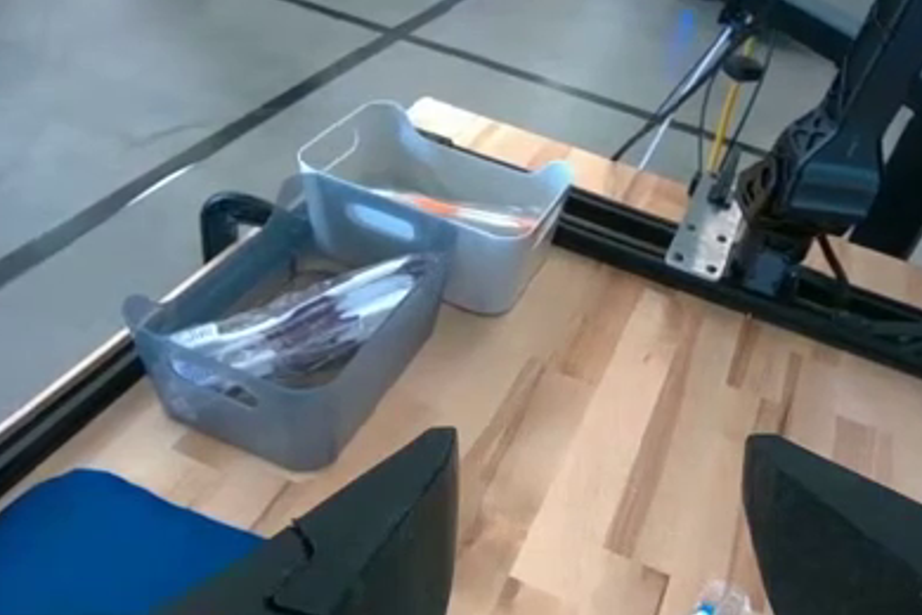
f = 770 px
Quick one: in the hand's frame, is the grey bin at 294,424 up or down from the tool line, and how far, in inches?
Down by 5.7 inches
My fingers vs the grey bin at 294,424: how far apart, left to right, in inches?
Left by 5.8 inches
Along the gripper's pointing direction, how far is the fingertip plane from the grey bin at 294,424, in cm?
29.4 centimeters
